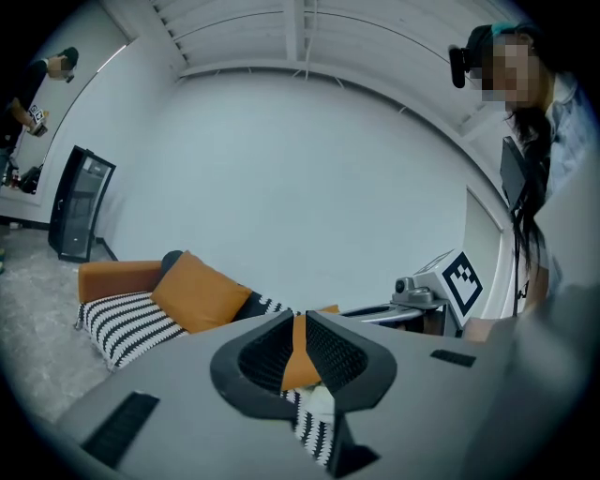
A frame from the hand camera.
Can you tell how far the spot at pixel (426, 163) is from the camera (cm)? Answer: 92.2 cm.
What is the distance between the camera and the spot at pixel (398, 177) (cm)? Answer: 91.1 cm.
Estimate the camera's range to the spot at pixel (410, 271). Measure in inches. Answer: 34.1 in.
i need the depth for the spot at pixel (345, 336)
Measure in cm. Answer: 6.7 cm.
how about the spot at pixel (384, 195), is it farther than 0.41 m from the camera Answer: Yes.
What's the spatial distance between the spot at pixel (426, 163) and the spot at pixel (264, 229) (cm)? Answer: 146.8 cm.
